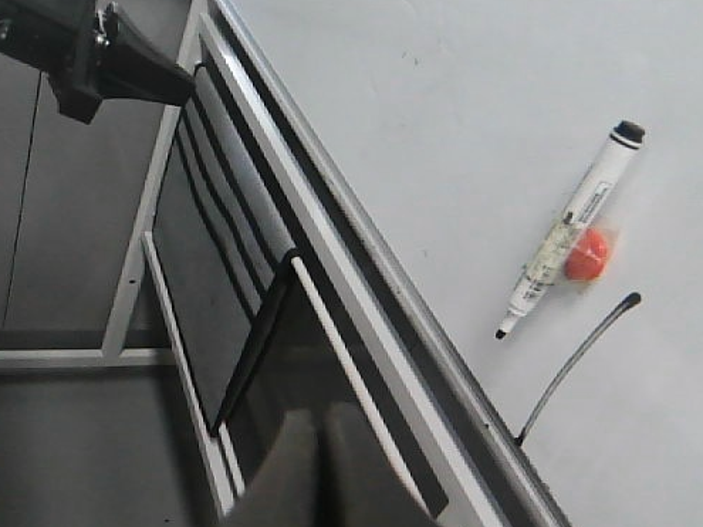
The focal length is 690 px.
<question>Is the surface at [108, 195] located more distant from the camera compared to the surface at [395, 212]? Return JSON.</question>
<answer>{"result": true}</answer>
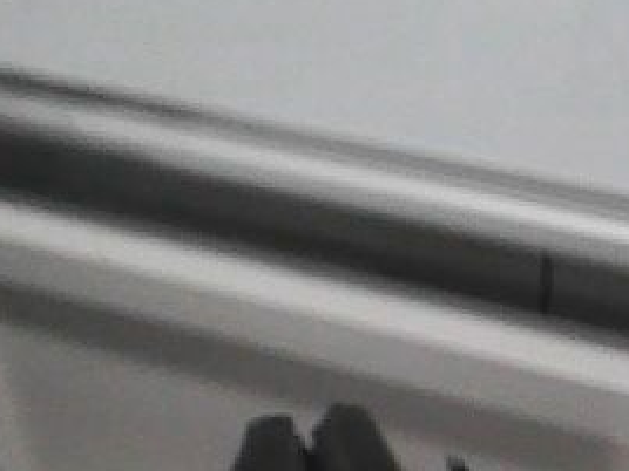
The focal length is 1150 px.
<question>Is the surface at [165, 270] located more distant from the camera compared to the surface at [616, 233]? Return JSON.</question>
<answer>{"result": true}</answer>
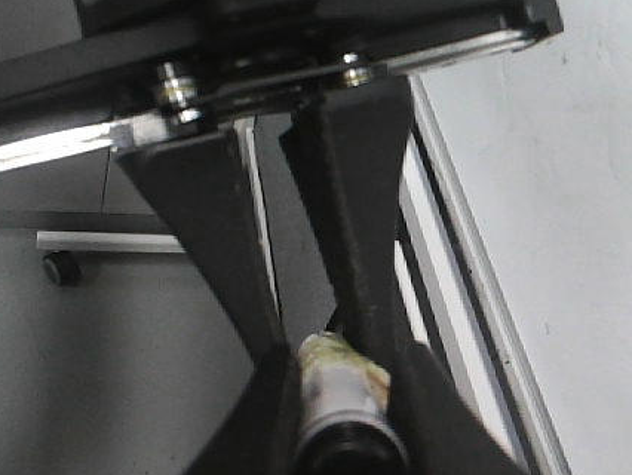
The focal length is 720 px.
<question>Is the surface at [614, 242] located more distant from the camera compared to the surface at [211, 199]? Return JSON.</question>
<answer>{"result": true}</answer>
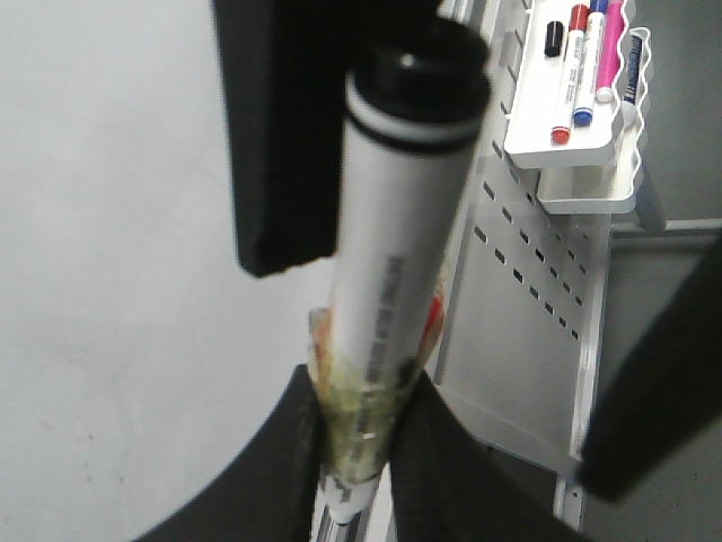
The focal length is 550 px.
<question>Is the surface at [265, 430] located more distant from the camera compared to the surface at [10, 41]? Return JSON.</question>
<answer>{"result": false}</answer>
